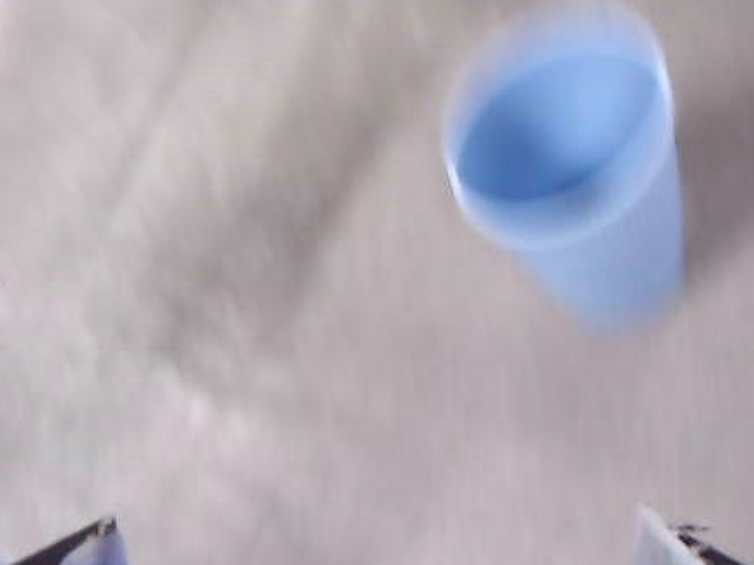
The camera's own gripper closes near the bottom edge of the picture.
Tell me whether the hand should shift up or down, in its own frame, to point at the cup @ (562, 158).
Move up.
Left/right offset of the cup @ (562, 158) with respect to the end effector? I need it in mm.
Roughly 78 mm right.
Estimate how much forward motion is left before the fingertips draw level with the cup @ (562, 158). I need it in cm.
Estimated 24.0 cm.
